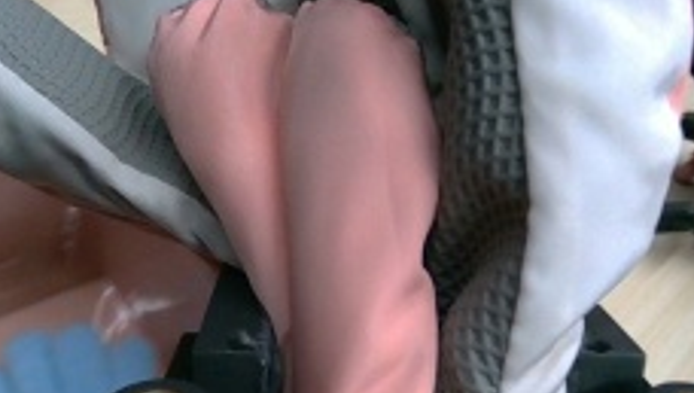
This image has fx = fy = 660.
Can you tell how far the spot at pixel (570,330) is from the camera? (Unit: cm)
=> 7.3 cm
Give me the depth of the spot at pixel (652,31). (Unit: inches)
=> 2.5 in
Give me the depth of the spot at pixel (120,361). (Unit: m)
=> 0.266 m
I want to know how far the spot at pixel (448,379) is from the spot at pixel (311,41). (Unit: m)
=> 0.042 m
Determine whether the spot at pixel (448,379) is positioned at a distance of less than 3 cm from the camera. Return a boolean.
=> false
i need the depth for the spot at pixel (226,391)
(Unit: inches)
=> 2.9 in
